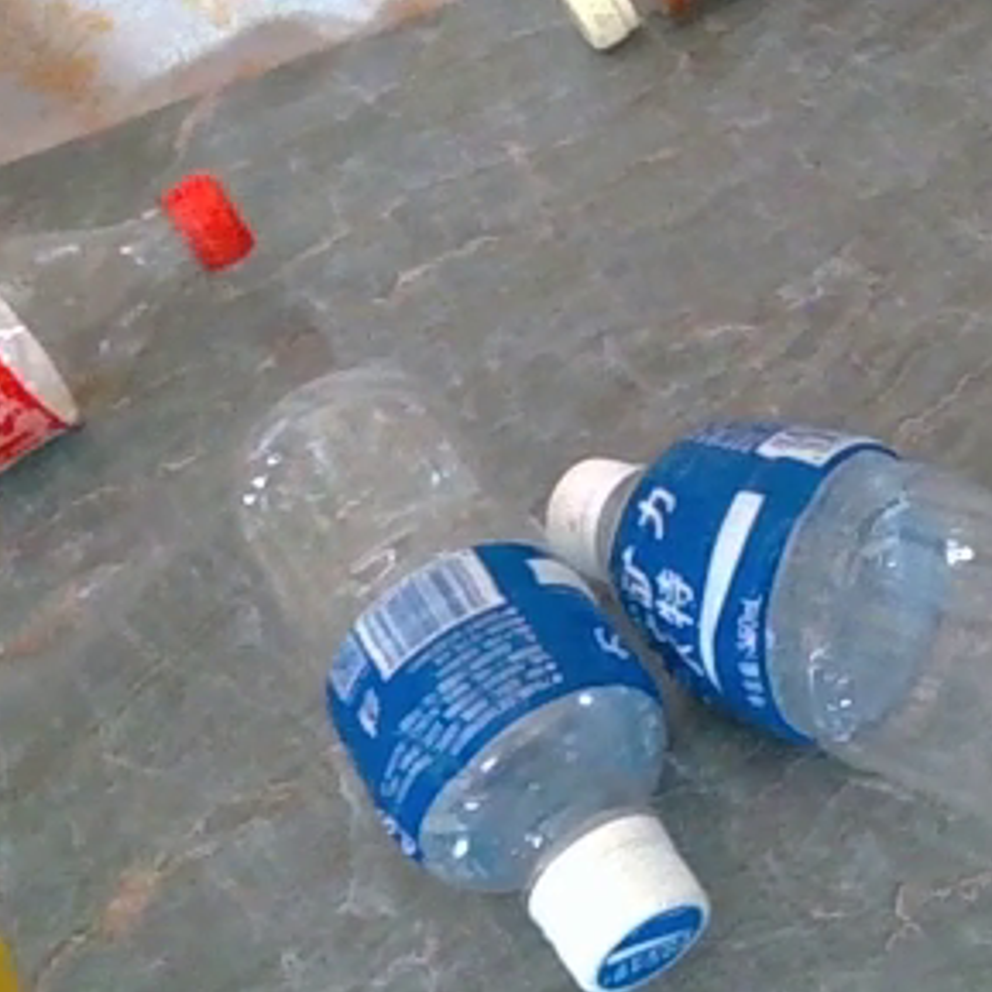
Planning a pinch grasp on the white cap at pixel (619, 901): how wide is it, in centimeters? Roughly is fine. Return JSON.
Answer:
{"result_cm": 3}
For a 15 cm opening, is the blue-labelled bottle at pixel (489, 701) narrow enough? Return JSON.
Answer:
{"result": true}
Which is nearer in depth, the red cap at pixel (200, 204) or the blue-labelled bottle at pixel (489, 701)? Return JSON.
Answer:
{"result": "blue-labelled bottle"}
